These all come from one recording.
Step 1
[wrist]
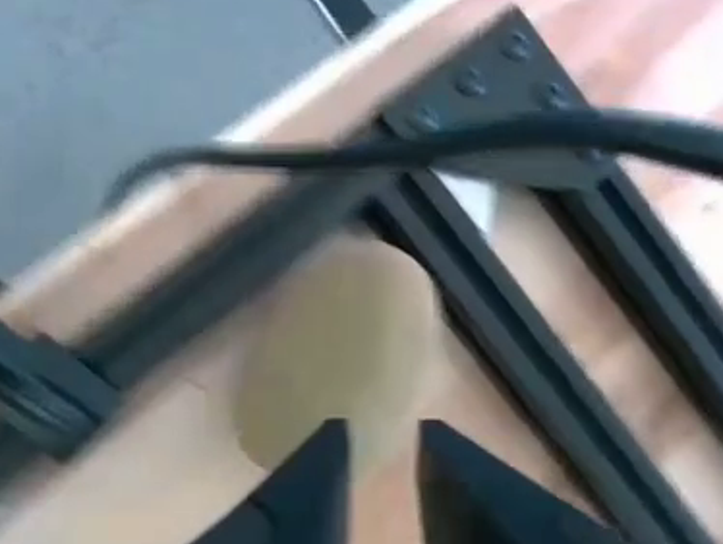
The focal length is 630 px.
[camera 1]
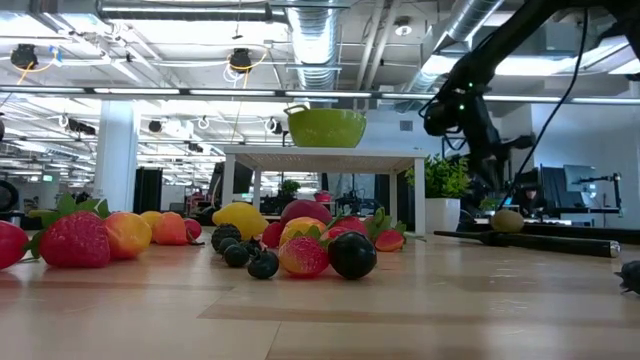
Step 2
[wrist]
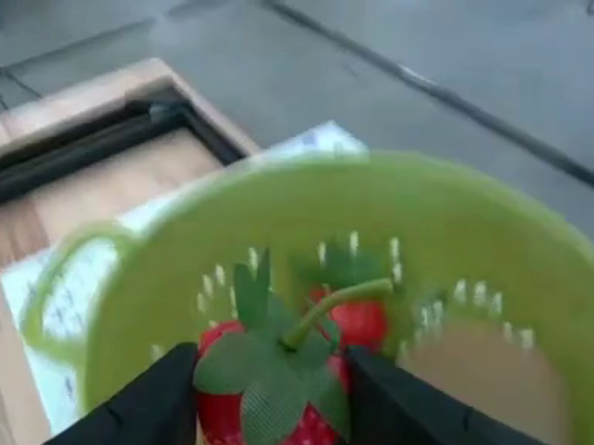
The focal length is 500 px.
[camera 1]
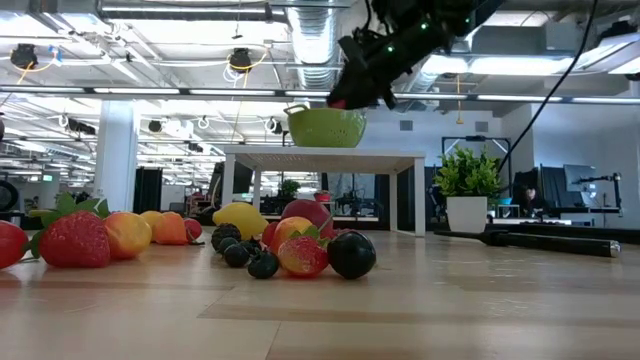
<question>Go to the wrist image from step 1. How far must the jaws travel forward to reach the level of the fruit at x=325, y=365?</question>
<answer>About 6.9 cm along the axis.</answer>
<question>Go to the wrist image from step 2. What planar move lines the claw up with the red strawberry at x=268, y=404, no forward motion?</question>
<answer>Move 0.2 cm left and 0.0 cm down.</answer>
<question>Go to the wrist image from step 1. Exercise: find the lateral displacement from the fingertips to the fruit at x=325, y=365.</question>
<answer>About 1.1 cm left, I think.</answer>
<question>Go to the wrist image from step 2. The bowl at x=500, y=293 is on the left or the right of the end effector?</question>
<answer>Right.</answer>
